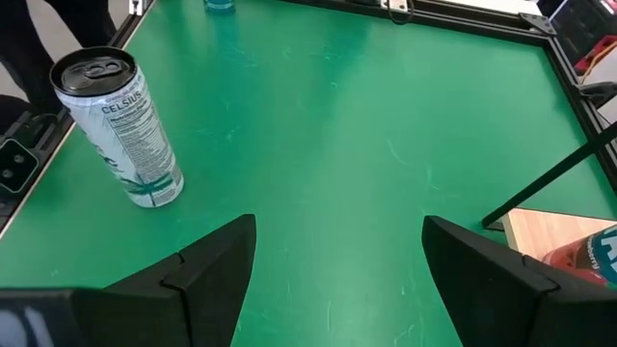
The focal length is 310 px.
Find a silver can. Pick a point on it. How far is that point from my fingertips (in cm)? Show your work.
Where the fingertips would meet: at (342, 228), depth ≈ 10.9 cm
Silver can: at (119, 125), depth ≈ 22.9 cm
Ahead = object depth - fingertip depth = 22.9 - 10.9 = 12.0 cm
Right of the fingertips ≈ -15.3 cm
Down from the fingertips ≈ -5.5 cm
Total distance = √(ahead² + right² + down²) = √(12.0² + (-15.3)² + (-5.5)²) = 20.2 cm
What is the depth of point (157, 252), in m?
0.31
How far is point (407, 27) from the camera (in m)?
0.59
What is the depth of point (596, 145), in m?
0.25
